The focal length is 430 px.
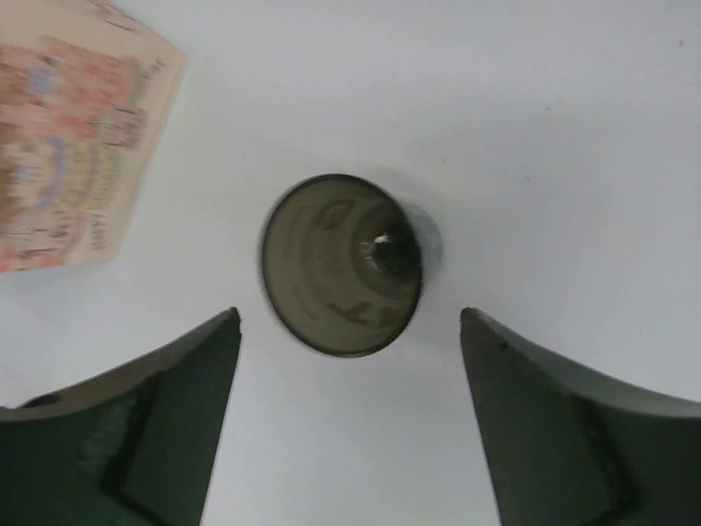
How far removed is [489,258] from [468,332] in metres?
0.135

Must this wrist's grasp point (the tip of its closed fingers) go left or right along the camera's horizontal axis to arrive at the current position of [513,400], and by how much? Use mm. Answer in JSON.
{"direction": "right", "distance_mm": 39}

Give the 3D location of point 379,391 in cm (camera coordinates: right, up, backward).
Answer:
(1.8, -9.0, -30.9)

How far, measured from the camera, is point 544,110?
0.783 feet

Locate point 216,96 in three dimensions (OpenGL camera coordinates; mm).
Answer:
(-109, 134, -337)

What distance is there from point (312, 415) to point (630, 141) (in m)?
0.280

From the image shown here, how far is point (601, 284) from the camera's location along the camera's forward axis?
238 millimetres

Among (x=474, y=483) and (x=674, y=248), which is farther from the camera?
(x=474, y=483)

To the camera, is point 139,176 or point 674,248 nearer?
point 674,248

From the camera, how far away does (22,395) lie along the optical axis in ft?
1.739

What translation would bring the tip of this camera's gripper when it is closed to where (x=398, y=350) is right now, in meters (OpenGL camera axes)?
(0.032, -0.041, -0.148)

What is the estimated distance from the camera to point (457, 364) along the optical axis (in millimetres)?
281

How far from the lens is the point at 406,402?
0.300 metres

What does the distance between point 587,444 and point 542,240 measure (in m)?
0.199

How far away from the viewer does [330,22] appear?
287 millimetres

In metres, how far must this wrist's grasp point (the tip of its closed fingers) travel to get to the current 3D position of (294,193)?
0.085

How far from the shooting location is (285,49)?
0.305 m

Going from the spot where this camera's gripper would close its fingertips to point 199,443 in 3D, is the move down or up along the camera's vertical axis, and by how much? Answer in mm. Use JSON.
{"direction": "down", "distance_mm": 28}

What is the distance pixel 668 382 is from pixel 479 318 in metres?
0.174

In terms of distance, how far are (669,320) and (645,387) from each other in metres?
0.040

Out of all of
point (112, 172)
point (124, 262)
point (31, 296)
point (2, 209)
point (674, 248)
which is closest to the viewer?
point (674, 248)

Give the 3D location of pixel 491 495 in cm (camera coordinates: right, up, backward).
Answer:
(9.1, -15.3, -28.2)

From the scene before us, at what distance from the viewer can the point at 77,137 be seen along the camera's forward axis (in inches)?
12.40

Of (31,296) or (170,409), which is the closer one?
(170,409)

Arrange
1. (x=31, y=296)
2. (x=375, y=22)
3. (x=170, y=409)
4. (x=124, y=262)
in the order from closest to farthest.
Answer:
(x=170, y=409), (x=375, y=22), (x=124, y=262), (x=31, y=296)

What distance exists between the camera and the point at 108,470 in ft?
0.228

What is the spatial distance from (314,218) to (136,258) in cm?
24.3
